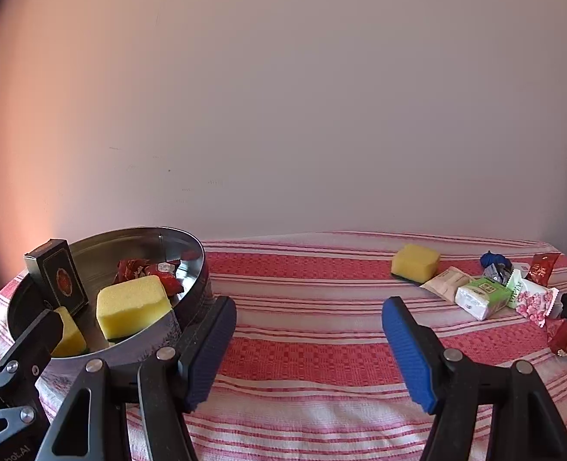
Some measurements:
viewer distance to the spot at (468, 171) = 15 in
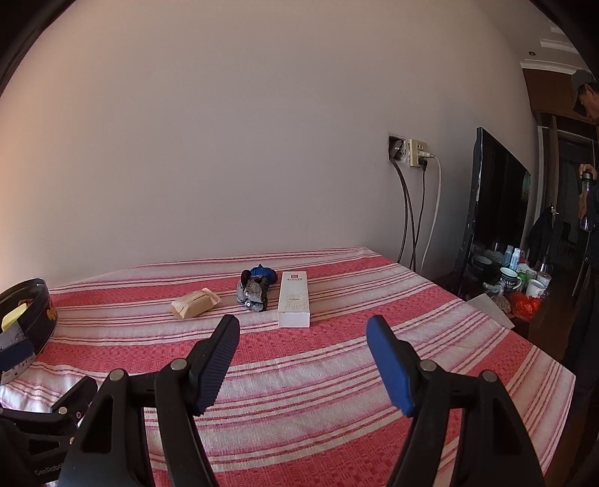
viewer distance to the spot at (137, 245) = 15 in
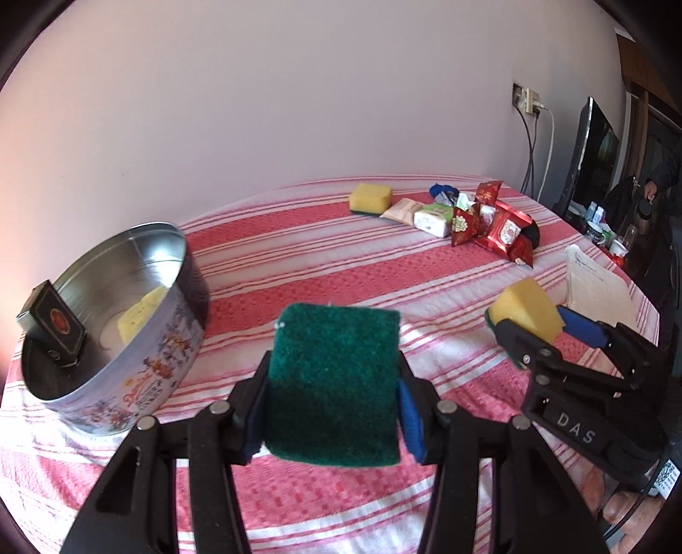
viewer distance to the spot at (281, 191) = 16 in
